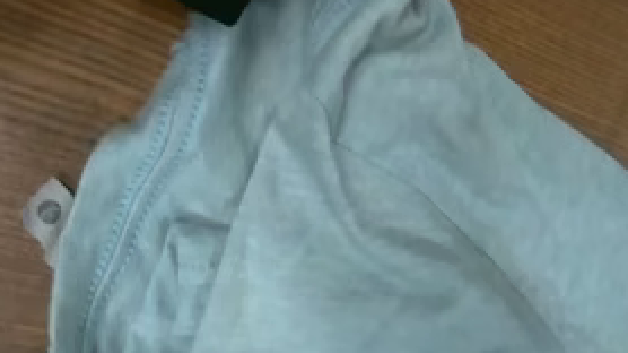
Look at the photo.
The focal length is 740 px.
> What is the distance between the camera and pixel (301,32)?
About 22.6cm
> I'm checking: pixel (186,80) further than 30cm from the camera? Return a boolean.
False
> Need depth of pixel (299,23) from the camera.
About 22.6cm
